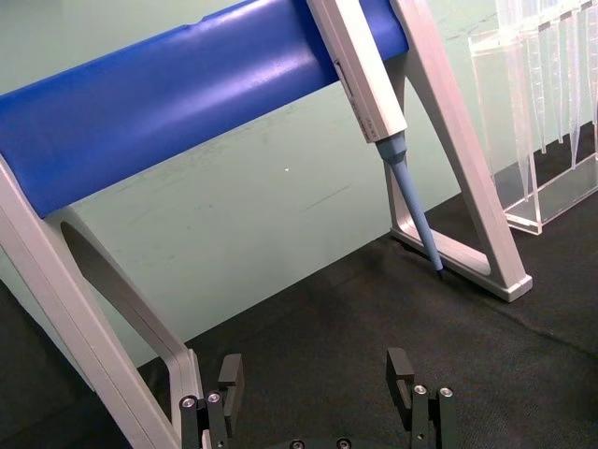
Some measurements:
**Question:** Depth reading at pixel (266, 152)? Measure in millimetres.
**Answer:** Around 688 millimeters.

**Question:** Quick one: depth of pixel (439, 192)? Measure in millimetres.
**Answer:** Roughly 849 millimeters.

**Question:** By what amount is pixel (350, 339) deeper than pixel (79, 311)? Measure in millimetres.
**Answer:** Close to 109 millimeters.

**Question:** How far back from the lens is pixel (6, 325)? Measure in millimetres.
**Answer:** Roughly 569 millimeters from the viewpoint.

